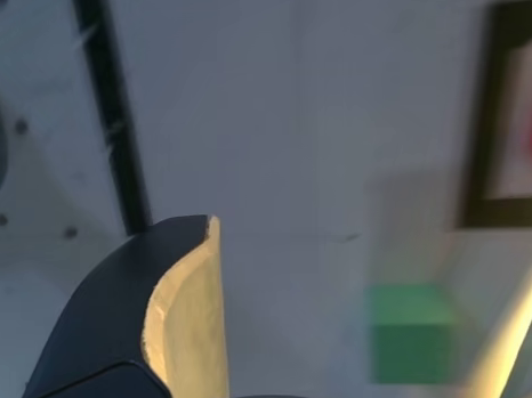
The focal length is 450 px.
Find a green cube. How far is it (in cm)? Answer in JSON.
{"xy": [411, 316], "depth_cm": 24.2}
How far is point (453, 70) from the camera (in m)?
0.202
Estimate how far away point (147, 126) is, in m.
0.248
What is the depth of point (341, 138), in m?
0.227
